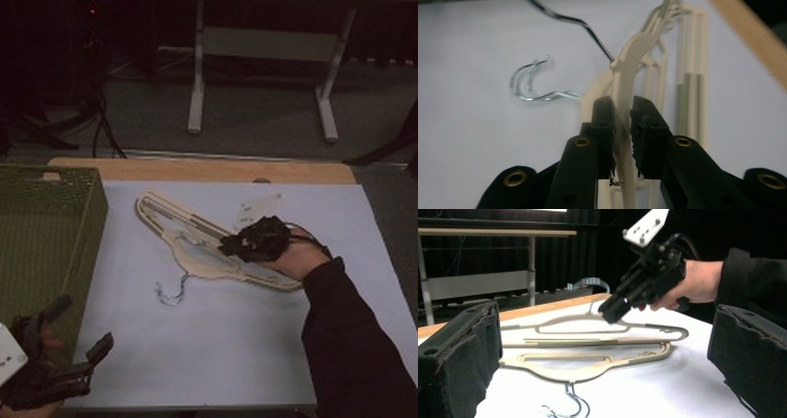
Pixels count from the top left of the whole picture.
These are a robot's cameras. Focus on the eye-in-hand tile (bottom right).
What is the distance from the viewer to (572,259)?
275.7 centimetres

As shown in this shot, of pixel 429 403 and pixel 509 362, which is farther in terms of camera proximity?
pixel 509 362

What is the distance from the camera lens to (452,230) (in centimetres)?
104.7

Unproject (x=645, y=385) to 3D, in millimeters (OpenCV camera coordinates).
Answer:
(65, 110, 389)

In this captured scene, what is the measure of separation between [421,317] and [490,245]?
31.30 inches

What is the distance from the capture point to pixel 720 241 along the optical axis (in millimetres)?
1183

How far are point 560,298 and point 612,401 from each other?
2.291 metres

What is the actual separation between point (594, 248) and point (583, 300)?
2.249m

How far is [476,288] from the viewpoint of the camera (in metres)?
1.751

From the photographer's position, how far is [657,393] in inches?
14.77

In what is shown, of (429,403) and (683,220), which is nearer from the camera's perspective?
(429,403)

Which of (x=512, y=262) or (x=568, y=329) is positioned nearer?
(x=568, y=329)

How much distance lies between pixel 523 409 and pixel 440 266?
6.419 ft

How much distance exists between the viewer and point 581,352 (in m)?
0.453

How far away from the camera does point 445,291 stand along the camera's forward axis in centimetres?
162.3

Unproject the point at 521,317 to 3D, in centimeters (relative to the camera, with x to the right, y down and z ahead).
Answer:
(-20.3, 0.9, 60.7)

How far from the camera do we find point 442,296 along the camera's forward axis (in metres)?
1.618
